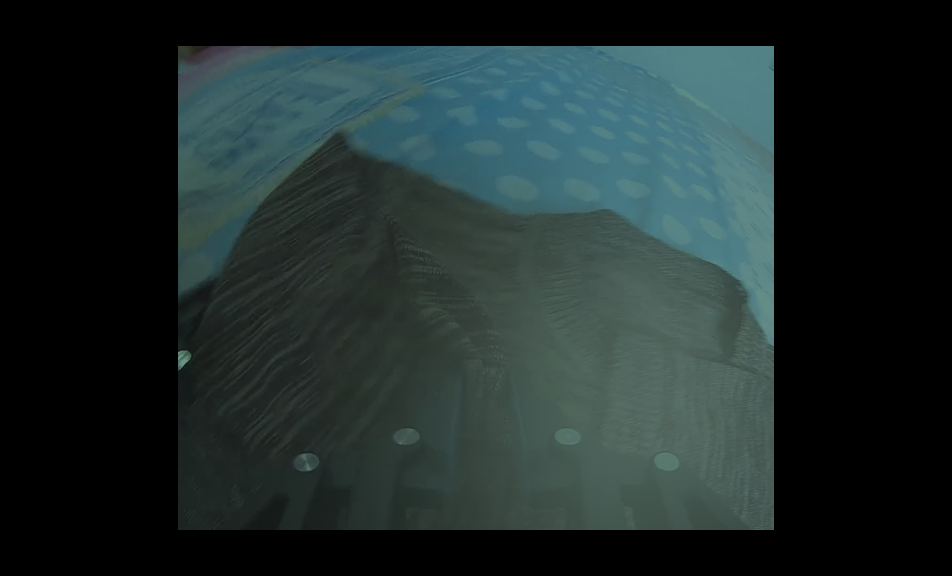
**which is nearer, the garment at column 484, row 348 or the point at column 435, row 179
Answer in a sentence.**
That's the garment at column 484, row 348.

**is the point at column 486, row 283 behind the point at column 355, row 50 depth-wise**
no

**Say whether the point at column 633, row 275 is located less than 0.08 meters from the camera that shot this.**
no

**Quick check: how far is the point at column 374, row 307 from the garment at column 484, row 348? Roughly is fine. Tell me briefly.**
Somewhere around 0.05 meters.

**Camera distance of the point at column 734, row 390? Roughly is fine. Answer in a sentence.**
Its depth is about 0.13 meters.

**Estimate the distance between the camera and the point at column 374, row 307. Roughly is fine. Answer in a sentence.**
The point at column 374, row 307 sits about 0.14 meters away.

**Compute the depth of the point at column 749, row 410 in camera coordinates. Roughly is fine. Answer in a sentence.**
The depth is 0.13 meters.

